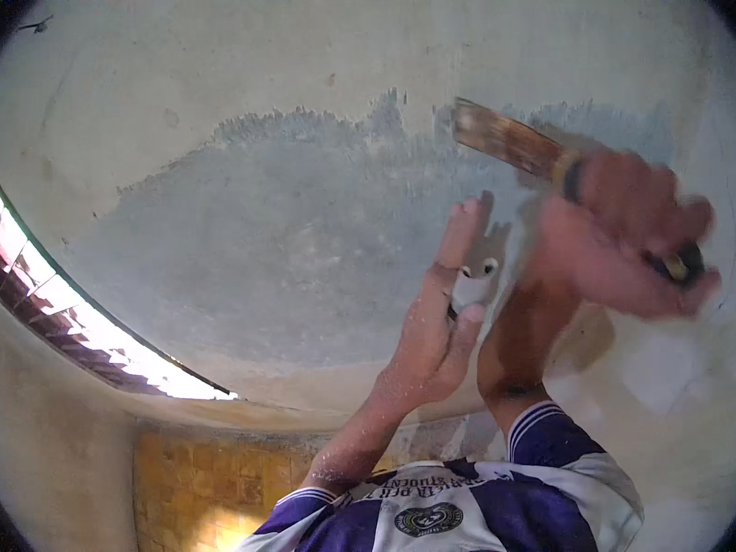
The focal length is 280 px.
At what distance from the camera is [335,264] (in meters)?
0.315

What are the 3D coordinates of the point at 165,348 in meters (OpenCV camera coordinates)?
(-0.413, 0.147, 0.454)

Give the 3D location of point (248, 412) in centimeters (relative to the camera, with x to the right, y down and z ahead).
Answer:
(-42.6, 48.2, 85.2)

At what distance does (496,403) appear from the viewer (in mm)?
310

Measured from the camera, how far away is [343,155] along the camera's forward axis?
8.29 inches

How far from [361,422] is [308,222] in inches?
8.80

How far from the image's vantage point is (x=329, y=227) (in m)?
0.272

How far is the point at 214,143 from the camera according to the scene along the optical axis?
0.183m

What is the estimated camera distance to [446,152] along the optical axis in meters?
0.213

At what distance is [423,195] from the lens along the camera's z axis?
24.8cm

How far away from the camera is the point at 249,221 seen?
0.254 meters

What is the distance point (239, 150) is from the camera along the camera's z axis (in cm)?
19.2

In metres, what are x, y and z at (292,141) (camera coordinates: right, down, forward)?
(-0.059, -0.103, 0.195)
